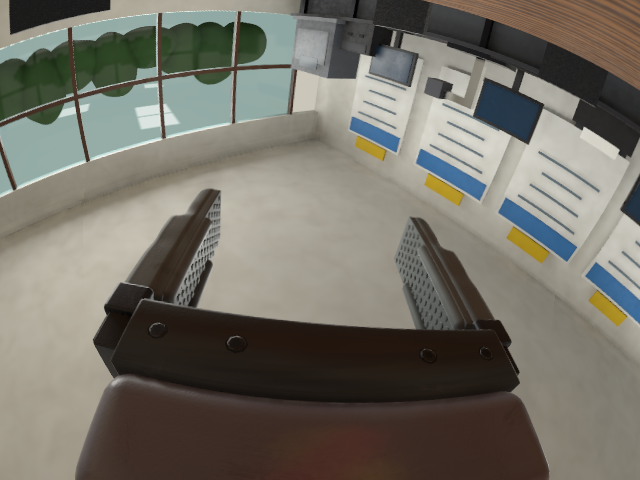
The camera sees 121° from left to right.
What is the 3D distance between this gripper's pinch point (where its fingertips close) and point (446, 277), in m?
0.071

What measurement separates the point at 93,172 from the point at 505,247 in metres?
5.785

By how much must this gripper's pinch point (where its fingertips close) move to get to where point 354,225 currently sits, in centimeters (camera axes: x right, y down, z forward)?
(43.2, -17.3, 358.6)

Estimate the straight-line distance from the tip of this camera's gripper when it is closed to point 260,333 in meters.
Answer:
0.096

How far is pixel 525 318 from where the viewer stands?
286.5cm

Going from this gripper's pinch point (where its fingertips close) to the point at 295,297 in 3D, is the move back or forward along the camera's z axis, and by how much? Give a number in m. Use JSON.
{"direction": "forward", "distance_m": 2.596}

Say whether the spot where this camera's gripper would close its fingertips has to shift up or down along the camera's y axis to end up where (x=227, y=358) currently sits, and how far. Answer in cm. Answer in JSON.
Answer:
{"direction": "down", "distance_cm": 3.1}

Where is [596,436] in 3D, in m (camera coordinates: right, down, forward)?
(2.814, 2.000, 1.661)

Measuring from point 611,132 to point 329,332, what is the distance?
9.227 ft

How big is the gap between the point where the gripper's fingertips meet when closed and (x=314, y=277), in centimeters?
284.9

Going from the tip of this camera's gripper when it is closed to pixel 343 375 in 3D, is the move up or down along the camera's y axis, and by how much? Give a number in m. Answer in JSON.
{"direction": "down", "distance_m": 0.034}

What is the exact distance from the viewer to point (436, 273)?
11.2 cm

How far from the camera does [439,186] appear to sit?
13.459 feet

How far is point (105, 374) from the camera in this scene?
1798mm

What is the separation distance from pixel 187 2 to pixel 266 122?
245.8 centimetres

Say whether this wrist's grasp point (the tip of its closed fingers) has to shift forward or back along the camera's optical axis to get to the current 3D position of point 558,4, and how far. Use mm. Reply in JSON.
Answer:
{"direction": "forward", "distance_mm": 315}

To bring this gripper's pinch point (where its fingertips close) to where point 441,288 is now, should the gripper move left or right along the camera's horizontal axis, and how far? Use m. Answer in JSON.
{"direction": "right", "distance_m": 0.049}

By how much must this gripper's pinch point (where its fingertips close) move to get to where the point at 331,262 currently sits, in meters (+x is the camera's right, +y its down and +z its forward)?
(0.124, 0.244, 3.022)

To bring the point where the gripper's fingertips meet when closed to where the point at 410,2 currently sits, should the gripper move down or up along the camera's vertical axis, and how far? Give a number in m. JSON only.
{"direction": "up", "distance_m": 1.749}

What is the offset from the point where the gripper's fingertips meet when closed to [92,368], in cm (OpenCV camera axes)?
(-183.0, 104.3, 164.3)
